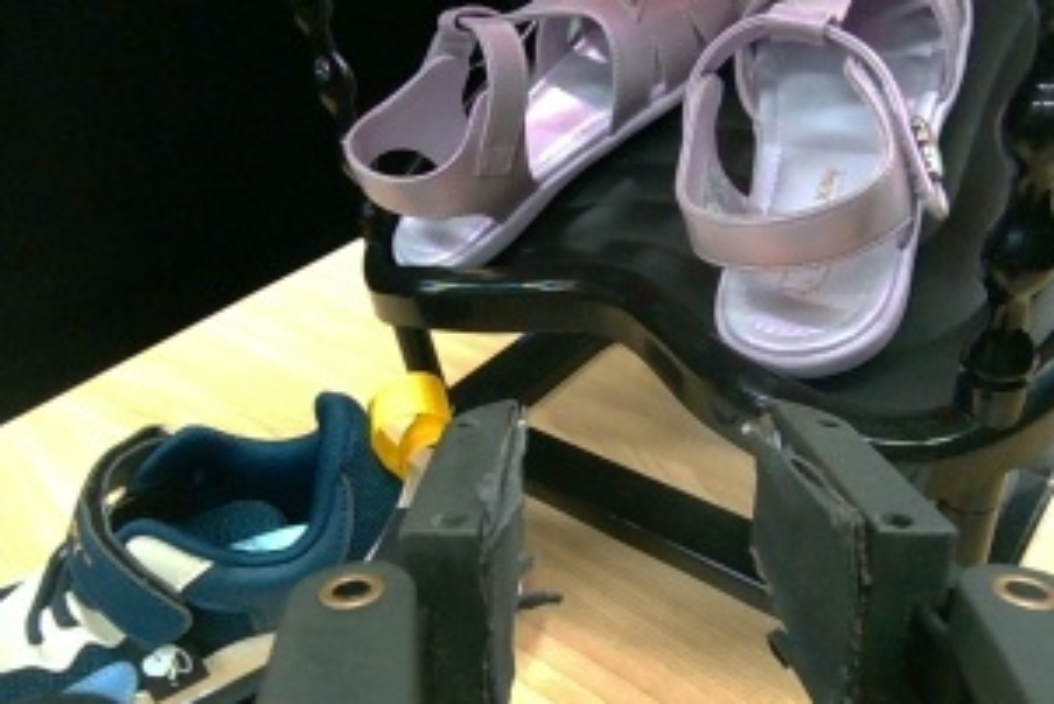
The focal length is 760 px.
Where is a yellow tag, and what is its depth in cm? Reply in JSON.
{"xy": [411, 411], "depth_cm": 24.0}
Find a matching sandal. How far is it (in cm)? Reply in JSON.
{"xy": [870, 61], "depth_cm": 18.6}
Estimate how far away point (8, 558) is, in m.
0.369
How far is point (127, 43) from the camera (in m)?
0.922
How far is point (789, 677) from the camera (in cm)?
25.4
